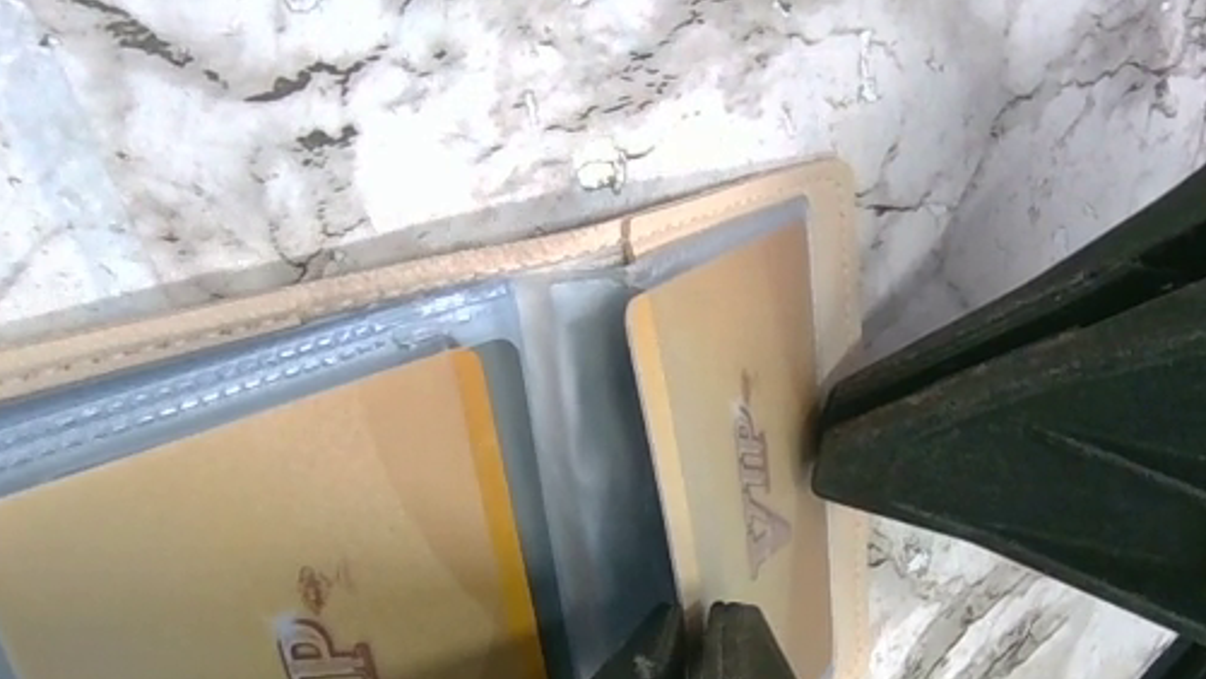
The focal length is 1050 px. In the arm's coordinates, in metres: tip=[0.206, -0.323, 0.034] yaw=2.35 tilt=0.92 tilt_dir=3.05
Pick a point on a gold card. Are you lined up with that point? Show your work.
Gold card: at (253, 588)
Where the gripper would land, going straight down: (595, 576)
Offset right in the image ≈ -0.055 m
Offset up in the image ≈ 0.019 m
Image right, in the arm's axes = (cos(yaw), sin(yaw)) = (cos(2.35), sin(2.35)) = (-0.703, 0.711)
Image up, in the arm's axes = (-sin(yaw), cos(yaw)) = (-0.711, -0.703)
Move = offset right · image right + offset up · image up = -0.055 · (-0.703, 0.711) + 0.019 · (-0.711, -0.703) = (0.025, -0.052) m
Goal = tip + move = (0.206, -0.323) + (0.025, -0.052) = (0.231, -0.375) m
Length of the move = √(0.025² + (-0.052)²) = 0.058 m
Lined up (within 0.02 m)? 0.058 ≥ 0.02, so no
